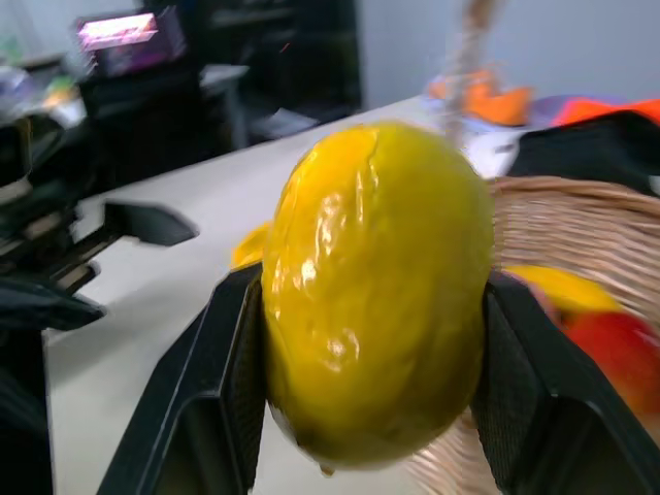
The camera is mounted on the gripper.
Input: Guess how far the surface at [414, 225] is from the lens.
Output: Approximately 68 mm.
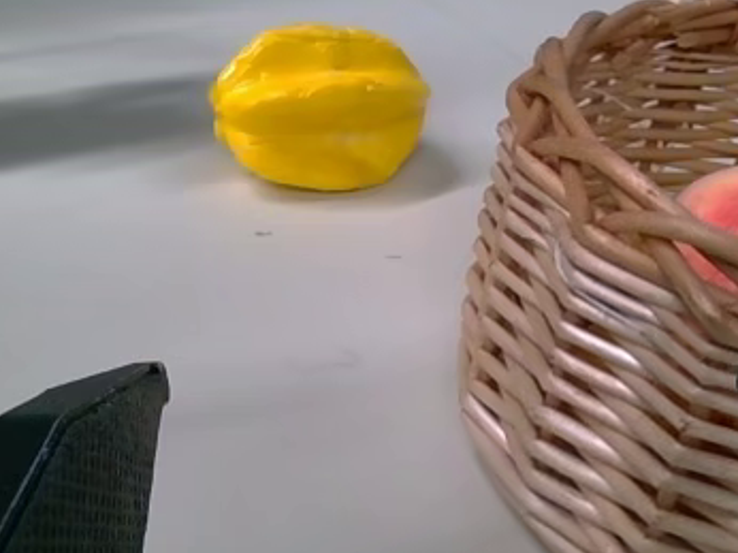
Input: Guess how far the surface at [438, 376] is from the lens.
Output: Approximately 264 mm.
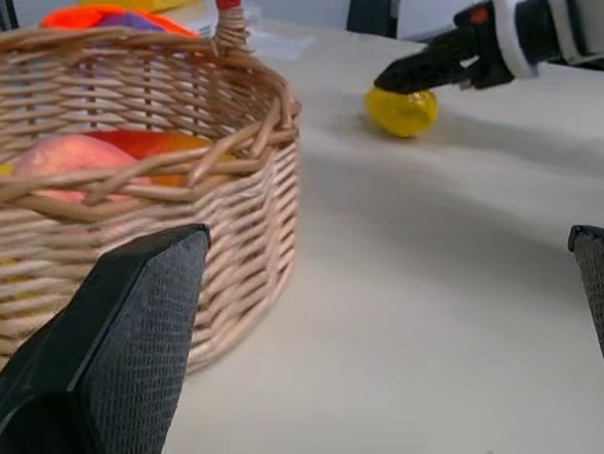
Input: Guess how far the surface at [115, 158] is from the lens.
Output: Approximately 255 mm.
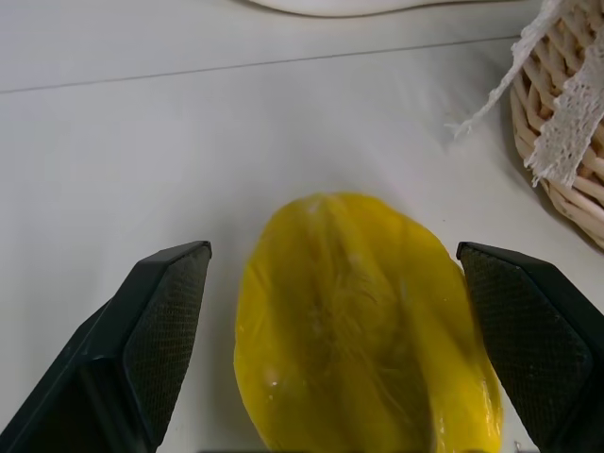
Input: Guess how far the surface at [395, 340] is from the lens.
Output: Approximately 88 mm.
